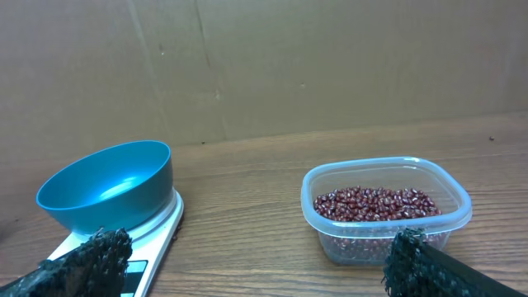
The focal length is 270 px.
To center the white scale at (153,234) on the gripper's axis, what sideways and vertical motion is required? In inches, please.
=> Left: 5.6 in, down: 6.9 in.
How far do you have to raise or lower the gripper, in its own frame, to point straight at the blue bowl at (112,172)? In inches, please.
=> Down: 5.6 in.
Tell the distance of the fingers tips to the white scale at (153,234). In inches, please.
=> Approximately 11.8 in.
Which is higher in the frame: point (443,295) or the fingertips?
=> The fingertips.
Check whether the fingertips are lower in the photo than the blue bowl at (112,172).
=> Yes.
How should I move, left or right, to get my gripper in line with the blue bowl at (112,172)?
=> Left.
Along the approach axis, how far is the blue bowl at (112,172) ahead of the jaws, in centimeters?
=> Approximately 29.8 cm.
